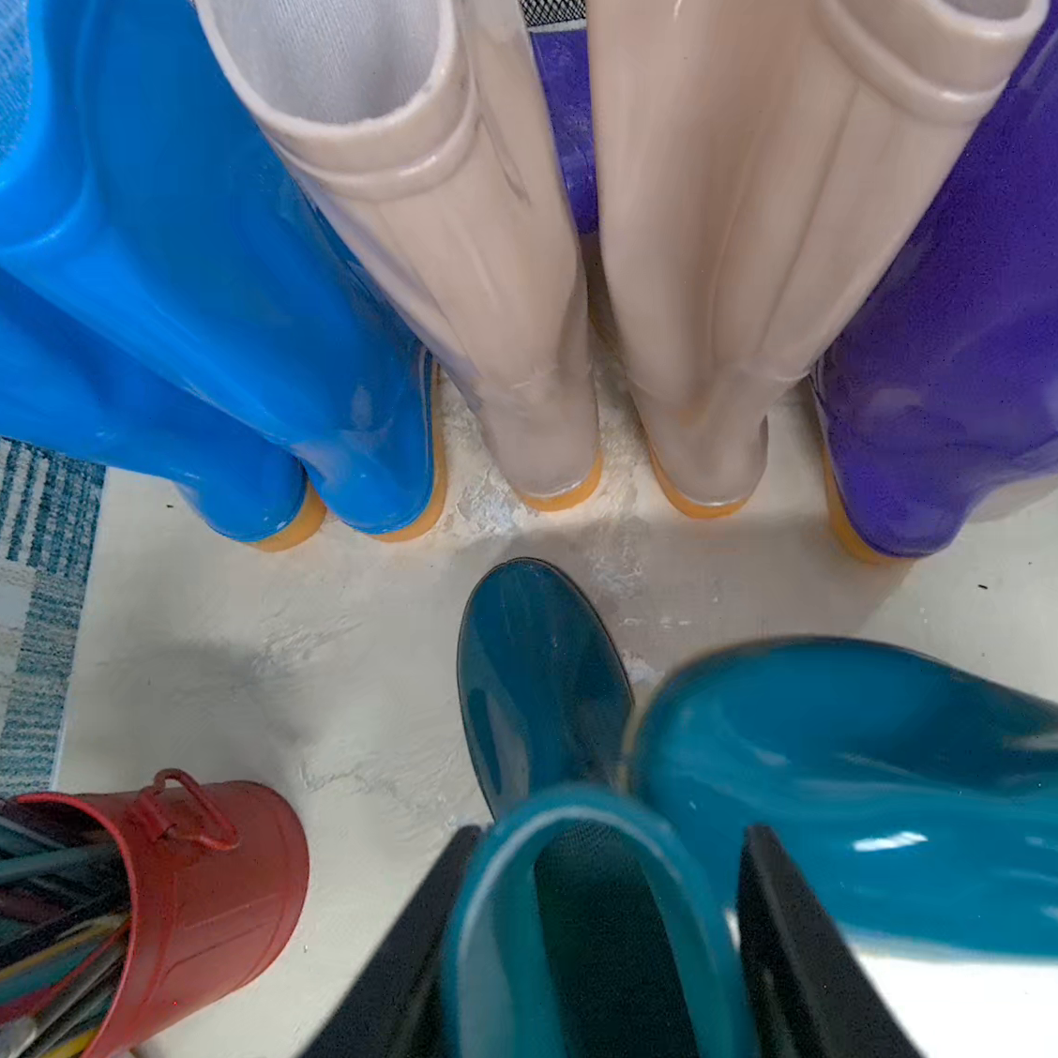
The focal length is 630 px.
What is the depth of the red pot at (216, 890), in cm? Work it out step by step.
Actual size ≈ 9.2 cm
Edges: (154, 779), (194, 1012)
Apparent size = √((194 − 154)² + (1012 − 779)²) = 236 px
Distance = focal length × actual size / apparent size = 630 × 9.2 / 236 = 24.6 cm
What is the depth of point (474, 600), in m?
0.337
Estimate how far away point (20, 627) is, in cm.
38.3
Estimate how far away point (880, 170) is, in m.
0.143
